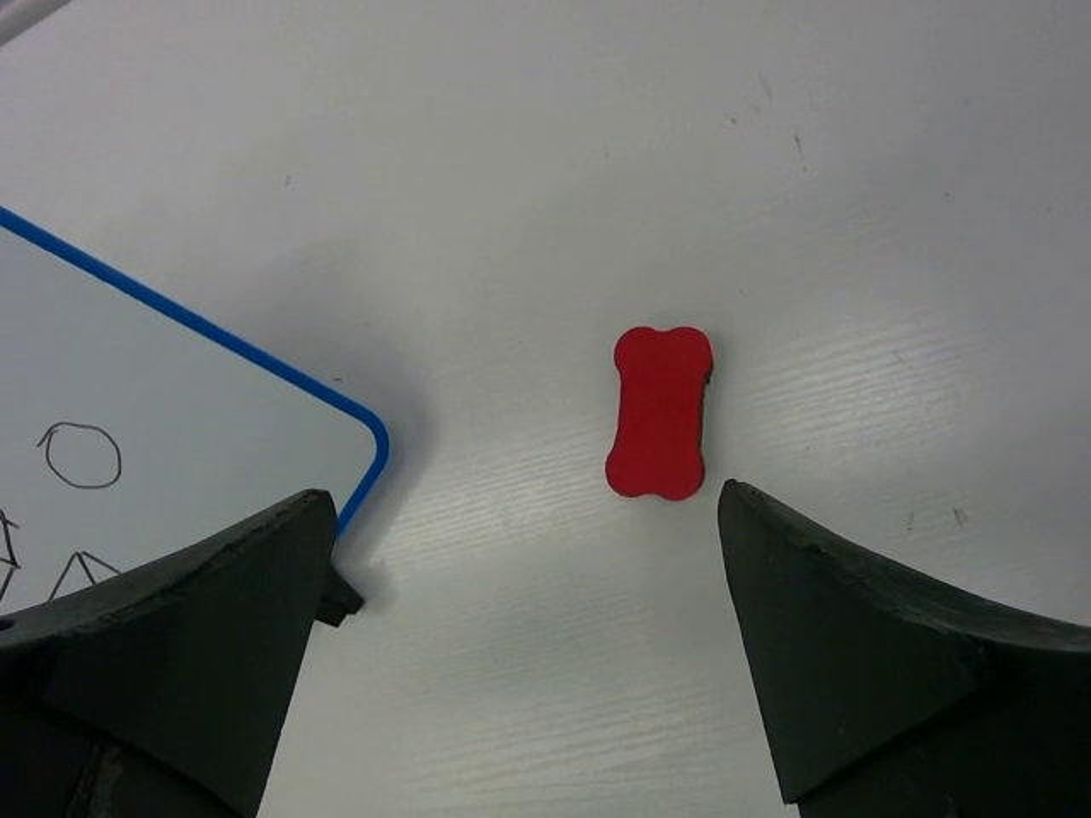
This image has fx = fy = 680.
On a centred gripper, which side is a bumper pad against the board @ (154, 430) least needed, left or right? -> right
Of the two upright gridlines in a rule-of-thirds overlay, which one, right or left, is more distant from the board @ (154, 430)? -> right
